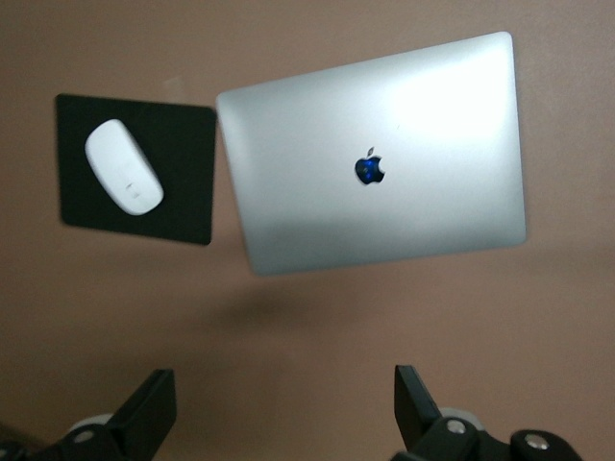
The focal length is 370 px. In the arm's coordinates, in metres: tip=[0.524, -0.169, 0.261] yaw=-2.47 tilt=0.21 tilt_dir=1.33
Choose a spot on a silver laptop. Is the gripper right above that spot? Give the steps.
Silver laptop: pixel (382, 158)
Spot straight below the gripper: (339, 241)
Gap right in the picture ≈ 0.045 m
Gap up in the picture ≈ 0.089 m
Picture right, in the arm's axes = (cos(yaw), sin(yaw)) = (cos(-2.47), sin(-2.47)) = (-0.783, -0.622)
Picture up, in the arm's axes = (-sin(yaw), cos(yaw)) = (0.622, -0.783)
Move = gap right * picture right + gap up * picture up = 0.045 * (-0.783, -0.622) + 0.089 * (0.622, -0.783) = (0.020, -0.098) m
New position = tip + move = (0.524, -0.169) + (0.020, -0.098) = (0.544, -0.267) m
Distance to move = sqrt(0.020^2 + (-0.098)^2) = 0.100 m
Lined up (within 0.02 m)? 0.100 >= 0.02, so no
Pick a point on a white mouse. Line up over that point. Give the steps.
White mouse: pixel (118, 162)
Spot straight below the gripper: (339, 241)
Gap right in the picture ≈ -0.253 m
Gap up in the picture ≈ 0.090 m
Picture right, in the arm's axes = (cos(yaw), sin(yaw)) = (cos(-2.47), sin(-2.47)) = (-0.783, -0.622)
Picture up, in the arm's axes = (-sin(yaw), cos(yaw)) = (0.622, -0.783)
Move = gap right * picture right + gap up * picture up = -0.253 * (-0.783, -0.622) + 0.090 * (0.622, -0.783) = (0.254, 0.087) m
New position = tip + move = (0.524, -0.169) + (0.254, 0.087) = (0.778, -0.082) m
Distance to move = sqrt(0.254^2 + 0.087^2) = 0.268 m
Lined up before moving (within 0.02 m)? 0.268 >= 0.02, so no
